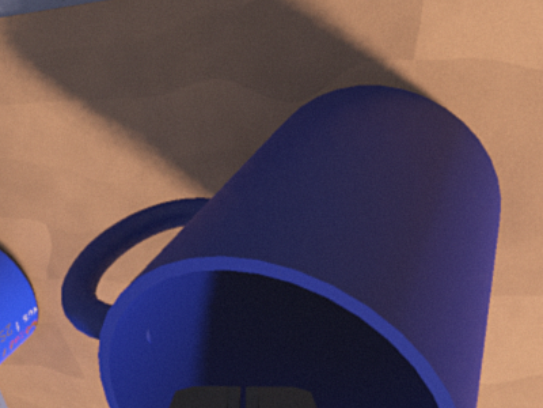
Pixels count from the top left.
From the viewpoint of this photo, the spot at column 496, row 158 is 209 millimetres away.
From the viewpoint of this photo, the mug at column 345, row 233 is 132 millimetres away.
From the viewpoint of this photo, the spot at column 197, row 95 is 237 millimetres away.
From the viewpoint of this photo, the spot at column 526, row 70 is 194 millimetres away.
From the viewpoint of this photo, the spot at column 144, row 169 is 261 millimetres away.
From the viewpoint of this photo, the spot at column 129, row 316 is 151 millimetres away.
